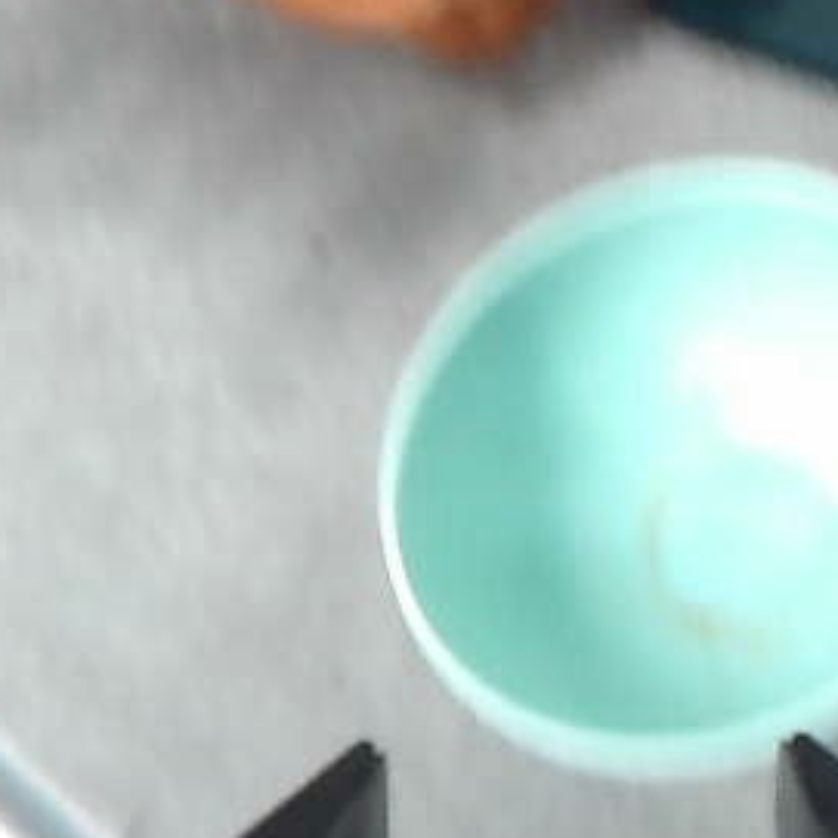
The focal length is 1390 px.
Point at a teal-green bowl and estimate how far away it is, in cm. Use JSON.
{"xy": [697, 462], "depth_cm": 31.6}
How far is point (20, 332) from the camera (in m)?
0.406
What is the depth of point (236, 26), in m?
0.425
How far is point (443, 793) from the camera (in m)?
0.306
